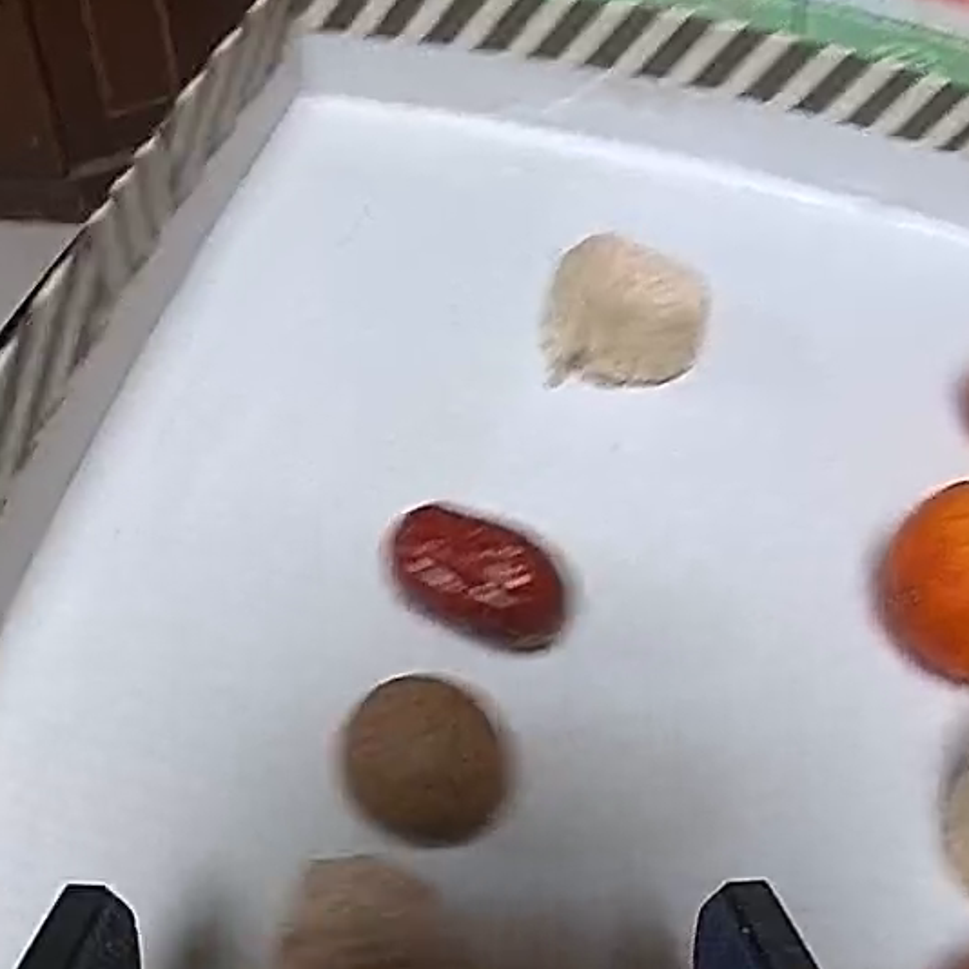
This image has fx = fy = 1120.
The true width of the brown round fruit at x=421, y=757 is 2 centimetres.
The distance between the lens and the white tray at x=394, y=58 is 24 centimetres.
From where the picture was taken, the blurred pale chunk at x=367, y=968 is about 13 centimetres away.
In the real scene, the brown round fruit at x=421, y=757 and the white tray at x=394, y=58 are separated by 18 centimetres, point to point.
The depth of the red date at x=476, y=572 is 16 centimetres.
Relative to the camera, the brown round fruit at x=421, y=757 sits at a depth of 14 centimetres.
